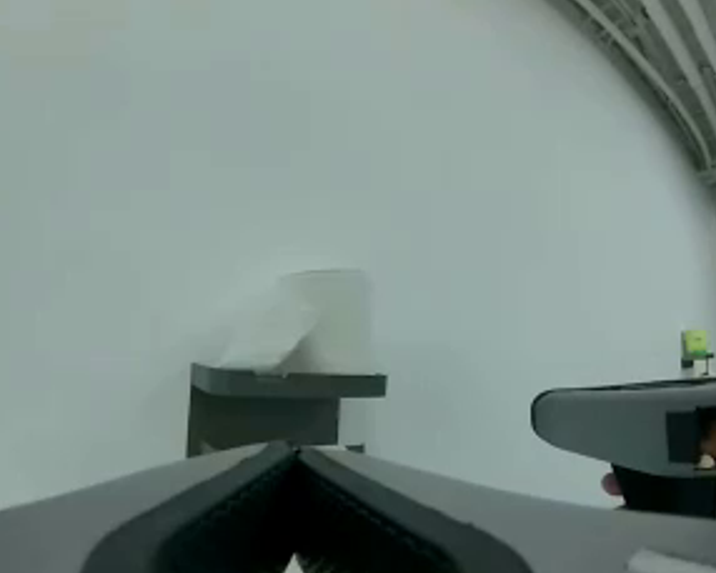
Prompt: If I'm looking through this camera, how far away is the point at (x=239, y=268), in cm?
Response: 38.9 cm

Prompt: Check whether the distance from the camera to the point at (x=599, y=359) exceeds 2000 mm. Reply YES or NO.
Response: NO

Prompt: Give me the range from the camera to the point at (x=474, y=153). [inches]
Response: 26.7 in

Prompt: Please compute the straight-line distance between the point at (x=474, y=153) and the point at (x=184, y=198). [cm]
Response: 53.2 cm

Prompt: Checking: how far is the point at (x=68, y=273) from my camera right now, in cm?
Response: 29.0 cm

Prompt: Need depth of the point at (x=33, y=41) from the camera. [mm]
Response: 291 mm

